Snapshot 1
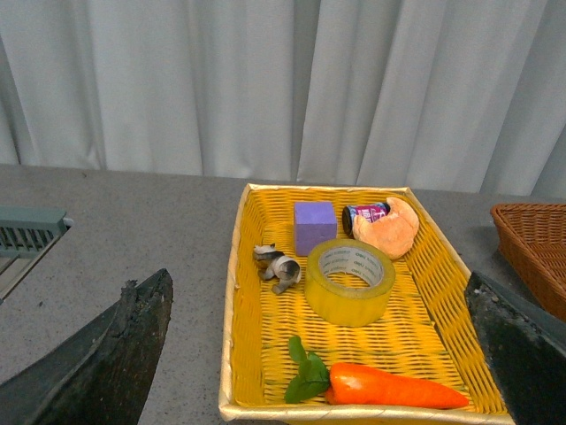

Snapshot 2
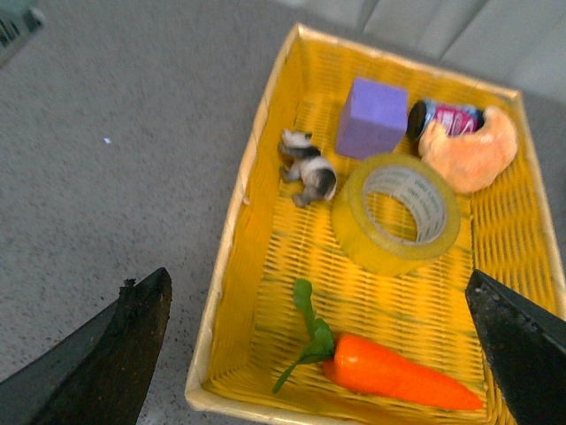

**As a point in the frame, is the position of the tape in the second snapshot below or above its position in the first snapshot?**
above

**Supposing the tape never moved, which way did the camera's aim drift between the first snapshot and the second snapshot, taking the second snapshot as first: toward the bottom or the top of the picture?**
the top

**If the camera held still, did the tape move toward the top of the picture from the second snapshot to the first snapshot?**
no

